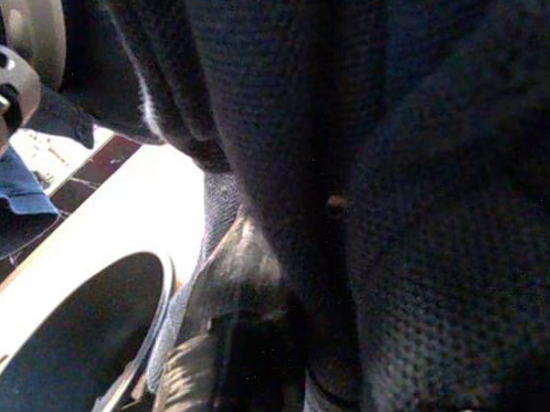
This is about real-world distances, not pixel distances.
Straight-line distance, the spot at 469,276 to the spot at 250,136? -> 3.1cm
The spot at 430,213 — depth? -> 5.2cm
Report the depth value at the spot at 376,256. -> 5.4cm
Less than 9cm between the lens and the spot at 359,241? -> yes
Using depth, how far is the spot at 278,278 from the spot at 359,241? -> 1.3cm
